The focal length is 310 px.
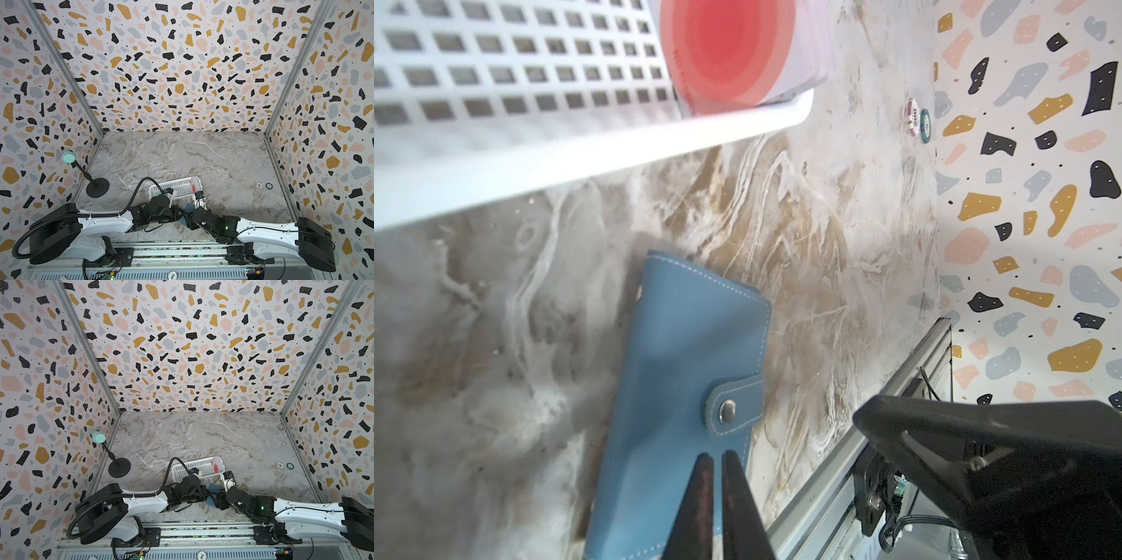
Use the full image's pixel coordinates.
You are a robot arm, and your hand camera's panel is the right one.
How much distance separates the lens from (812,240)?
9.00 inches

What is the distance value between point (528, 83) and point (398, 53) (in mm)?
28

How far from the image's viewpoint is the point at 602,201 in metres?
0.113

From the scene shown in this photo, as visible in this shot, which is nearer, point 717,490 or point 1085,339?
point 717,490

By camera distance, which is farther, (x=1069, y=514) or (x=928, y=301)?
(x=928, y=301)

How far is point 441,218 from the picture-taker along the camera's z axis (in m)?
0.078

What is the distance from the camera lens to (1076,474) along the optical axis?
109mm

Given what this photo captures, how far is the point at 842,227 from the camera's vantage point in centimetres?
26.6

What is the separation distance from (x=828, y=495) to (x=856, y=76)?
0.323 m

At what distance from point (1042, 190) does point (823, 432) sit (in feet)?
1.676

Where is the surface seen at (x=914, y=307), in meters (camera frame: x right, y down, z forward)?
(0.213, 0.034, 0.429)

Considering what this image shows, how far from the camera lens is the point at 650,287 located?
0.369ft

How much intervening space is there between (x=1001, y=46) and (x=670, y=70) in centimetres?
59.2

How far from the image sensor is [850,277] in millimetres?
278

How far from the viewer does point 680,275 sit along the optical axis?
0.118m

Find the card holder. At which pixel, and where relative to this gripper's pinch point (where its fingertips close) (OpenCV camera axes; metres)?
[687, 349], offset (-0.014, -0.029, 0.030)

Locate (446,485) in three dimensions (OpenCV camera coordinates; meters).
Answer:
(-0.084, 0.053, 0.077)

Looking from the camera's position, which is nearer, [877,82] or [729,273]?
[729,273]

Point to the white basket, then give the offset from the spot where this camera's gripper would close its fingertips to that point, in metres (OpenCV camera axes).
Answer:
[565, 150], offset (-0.030, -0.081, -0.025)
